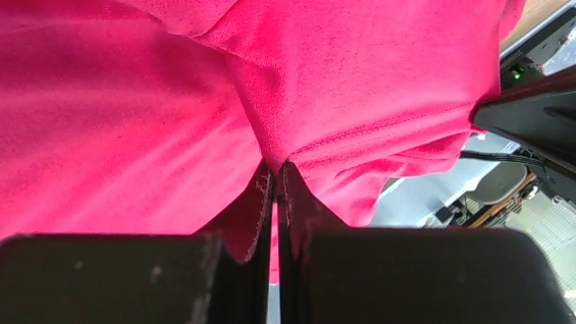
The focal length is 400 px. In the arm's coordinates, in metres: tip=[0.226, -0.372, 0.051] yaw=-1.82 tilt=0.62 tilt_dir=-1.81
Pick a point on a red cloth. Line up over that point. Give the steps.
Red cloth: pixel (166, 21)
Going straight down, the gripper lands at: (229, 105)
Offset right in the image ≈ -0.017 m
Offset up in the image ≈ 0.051 m
Image right, in the arm's axes = (cos(yaw), sin(yaw)) = (cos(-1.82), sin(-1.82)) = (-0.247, -0.969)
Image up, in the arm's axes = (-sin(yaw), cos(yaw)) = (0.969, -0.247)
Move = offset right × image right + offset up × image up = -0.017 × (-0.247, -0.969) + 0.051 × (0.969, -0.247) = (0.054, 0.004) m
Target = tip + move = (0.226, -0.372) + (0.054, 0.004) = (0.280, -0.368) m
Distance to move = √(0.054² + 0.004²) = 0.054 m
Lined up before moving (within 0.02 m)? 0.054 ≥ 0.02, so no
